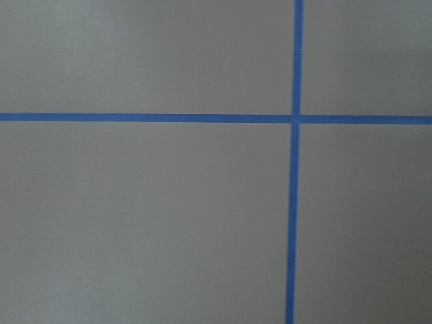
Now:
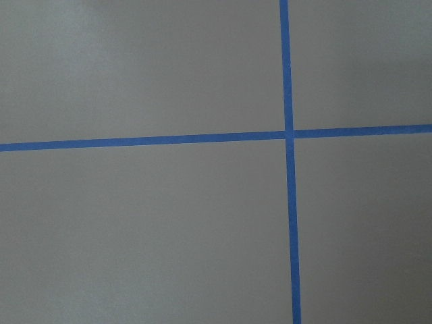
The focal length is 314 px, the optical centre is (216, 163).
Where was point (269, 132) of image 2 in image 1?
[275, 116]
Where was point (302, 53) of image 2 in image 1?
[314, 36]
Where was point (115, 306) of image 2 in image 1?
[106, 287]
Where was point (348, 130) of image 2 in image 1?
[355, 118]
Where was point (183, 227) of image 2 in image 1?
[181, 209]
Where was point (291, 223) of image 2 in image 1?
[292, 209]
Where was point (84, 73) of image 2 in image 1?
[85, 43]
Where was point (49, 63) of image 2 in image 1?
[48, 29]
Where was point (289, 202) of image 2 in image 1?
[291, 188]
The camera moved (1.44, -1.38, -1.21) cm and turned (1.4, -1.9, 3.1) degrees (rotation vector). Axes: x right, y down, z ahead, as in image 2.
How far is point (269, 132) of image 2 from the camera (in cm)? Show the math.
Same point in image 1: (275, 116)
Lens distortion: small
Without the rotation = (275, 116) rotated by (-1.4, 1.9, -3.1) degrees = (283, 120)
Parallax in x = 283 - 269 = 14 px
Pixels from centre = 283 - 216 = 67 px
Depth = (focal length * move right - pixels from centre * move ahead) / parallax = (314 * 1.44 - 67 * (-1.21)) / 14 = (452.16 - (-81.07)) / 14 = 533.23 / 14 = 38.1 cm
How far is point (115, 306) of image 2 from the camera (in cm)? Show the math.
Same point in image 1: (106, 287)
Lens distortion: small
Without the rotation = (106, 287) rotated by (-1.4, 1.9, -3.1) degrees = (124, 300)
Parallax in x = 124 - 115 = 9 px, too small to triangulate
Depth by eye: about 39.7 cm
